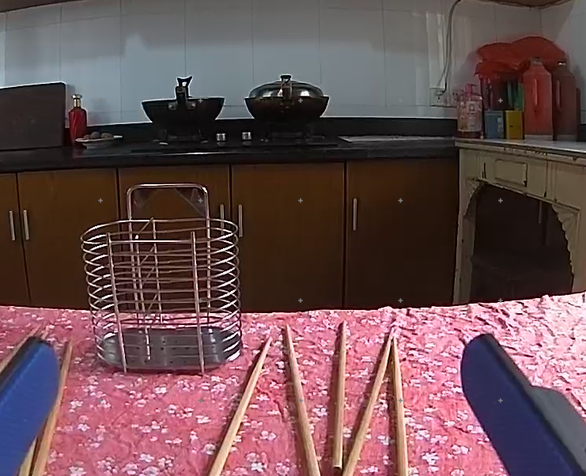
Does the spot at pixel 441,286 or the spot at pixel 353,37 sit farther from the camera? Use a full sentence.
Between the spot at pixel 353,37 and the spot at pixel 441,286, the one that lies farther from the camera is the spot at pixel 353,37.
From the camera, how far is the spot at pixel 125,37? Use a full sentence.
The spot at pixel 125,37 has a depth from the camera of 6.2 ft.
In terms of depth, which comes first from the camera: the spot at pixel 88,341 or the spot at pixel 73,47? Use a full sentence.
Comparing the spot at pixel 88,341 with the spot at pixel 73,47, the nearer to the camera is the spot at pixel 88,341.
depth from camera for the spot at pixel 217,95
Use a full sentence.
The spot at pixel 217,95 has a depth from the camera of 6.5 ft.
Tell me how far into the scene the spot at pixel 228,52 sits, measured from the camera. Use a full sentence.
The distance from the camera to the spot at pixel 228,52 is 6.4 ft.
